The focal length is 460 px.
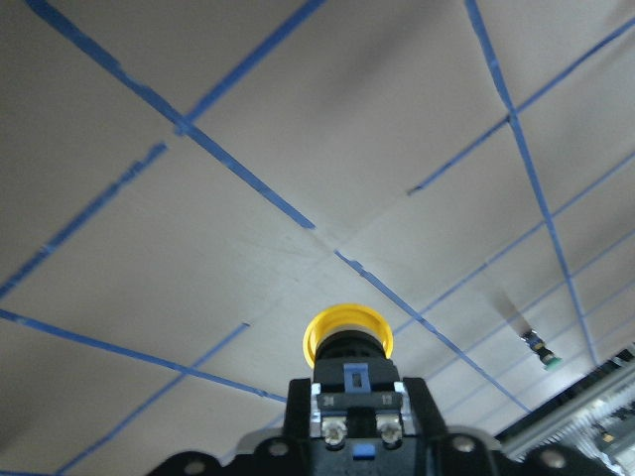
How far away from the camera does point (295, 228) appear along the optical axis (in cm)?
53.7

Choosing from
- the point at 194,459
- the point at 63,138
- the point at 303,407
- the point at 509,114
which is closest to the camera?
the point at 194,459

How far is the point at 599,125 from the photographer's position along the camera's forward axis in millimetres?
574

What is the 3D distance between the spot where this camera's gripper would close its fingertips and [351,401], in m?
0.025

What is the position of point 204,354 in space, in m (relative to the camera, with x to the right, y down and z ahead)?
(-0.164, 0.165, 0.645)

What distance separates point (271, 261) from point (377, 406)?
1.426 feet

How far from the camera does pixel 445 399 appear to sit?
93.0 centimetres

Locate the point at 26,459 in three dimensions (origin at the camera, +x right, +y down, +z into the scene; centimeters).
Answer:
(-41.9, 31.6, 64.6)

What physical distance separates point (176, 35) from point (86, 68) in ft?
0.217

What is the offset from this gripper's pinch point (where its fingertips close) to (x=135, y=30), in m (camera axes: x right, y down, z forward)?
(-0.140, -0.201, 0.154)

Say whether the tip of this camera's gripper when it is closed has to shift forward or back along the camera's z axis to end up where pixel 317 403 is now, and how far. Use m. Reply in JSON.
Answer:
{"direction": "back", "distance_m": 0.023}

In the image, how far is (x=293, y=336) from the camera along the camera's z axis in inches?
27.36

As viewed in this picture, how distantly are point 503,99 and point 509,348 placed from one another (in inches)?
21.91

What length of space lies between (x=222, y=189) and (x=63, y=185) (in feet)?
0.444

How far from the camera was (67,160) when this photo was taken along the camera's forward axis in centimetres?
36.1

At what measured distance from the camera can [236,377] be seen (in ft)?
2.323

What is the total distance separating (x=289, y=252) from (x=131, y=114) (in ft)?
0.863

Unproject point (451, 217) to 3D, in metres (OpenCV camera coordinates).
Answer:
(0.174, -0.026, 0.613)

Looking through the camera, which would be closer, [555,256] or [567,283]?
[555,256]

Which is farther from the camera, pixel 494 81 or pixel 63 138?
pixel 494 81

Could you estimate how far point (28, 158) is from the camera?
347 mm

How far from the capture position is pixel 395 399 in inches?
5.37

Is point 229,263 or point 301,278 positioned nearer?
point 229,263

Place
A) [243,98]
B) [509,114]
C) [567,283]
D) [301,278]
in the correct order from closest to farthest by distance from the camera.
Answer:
[243,98]
[509,114]
[301,278]
[567,283]

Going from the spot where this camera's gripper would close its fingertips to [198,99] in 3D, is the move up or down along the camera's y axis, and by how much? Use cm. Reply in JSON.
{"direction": "up", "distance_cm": 16.9}

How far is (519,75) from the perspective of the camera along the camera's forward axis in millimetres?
498

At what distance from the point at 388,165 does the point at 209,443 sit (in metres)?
0.580
